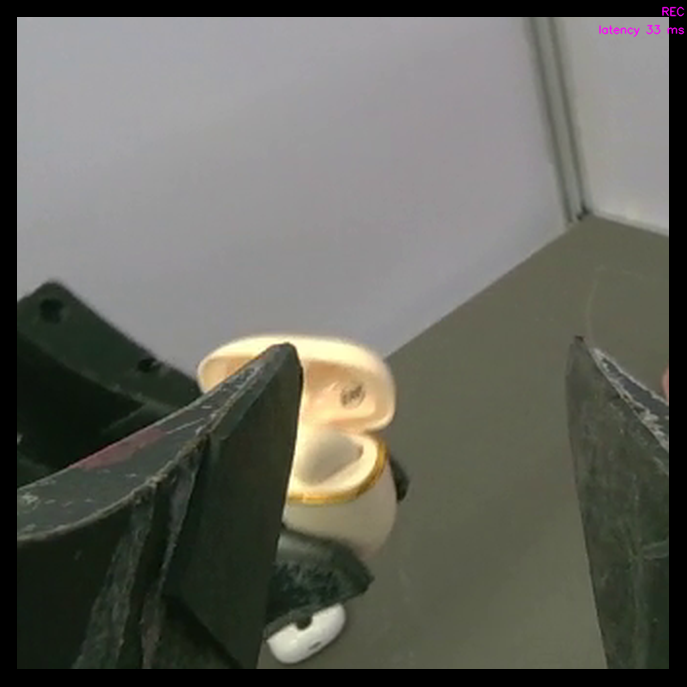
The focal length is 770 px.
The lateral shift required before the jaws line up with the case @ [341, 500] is 2.1 cm to the left.
